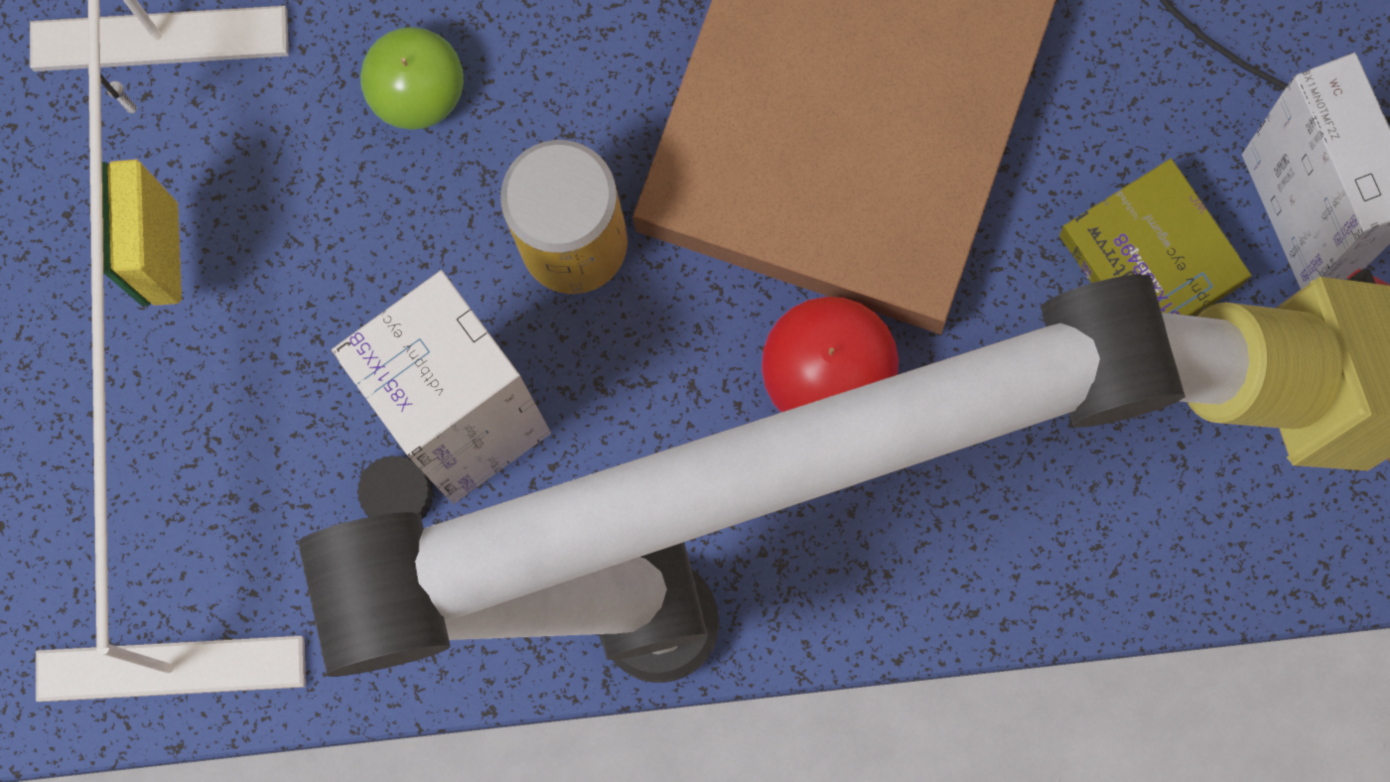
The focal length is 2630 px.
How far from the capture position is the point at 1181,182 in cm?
158.1

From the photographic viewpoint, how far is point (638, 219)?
1578mm

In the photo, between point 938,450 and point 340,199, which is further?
point 340,199

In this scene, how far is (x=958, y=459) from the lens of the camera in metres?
1.58

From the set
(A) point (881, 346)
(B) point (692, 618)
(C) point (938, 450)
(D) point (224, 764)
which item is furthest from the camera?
(D) point (224, 764)

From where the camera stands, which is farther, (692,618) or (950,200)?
(950,200)

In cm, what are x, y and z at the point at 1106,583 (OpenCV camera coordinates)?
(24.6, 11.5, 156.9)

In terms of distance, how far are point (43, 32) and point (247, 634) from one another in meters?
0.40

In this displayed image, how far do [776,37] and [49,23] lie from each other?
1.492 feet

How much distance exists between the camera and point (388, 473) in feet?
5.15

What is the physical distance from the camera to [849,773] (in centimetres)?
226.4

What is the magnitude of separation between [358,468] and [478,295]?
0.422ft

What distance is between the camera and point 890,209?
1571 mm

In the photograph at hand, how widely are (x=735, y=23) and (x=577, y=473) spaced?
0.950 feet

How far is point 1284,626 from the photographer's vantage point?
1.56m

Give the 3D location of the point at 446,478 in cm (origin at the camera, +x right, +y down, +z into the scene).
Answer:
(-14.3, 5.0, 150.9)

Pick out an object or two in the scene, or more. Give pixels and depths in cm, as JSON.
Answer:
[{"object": "cap", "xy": [394, 487], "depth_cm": 156.8}]

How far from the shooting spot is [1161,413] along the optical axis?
1.58 meters
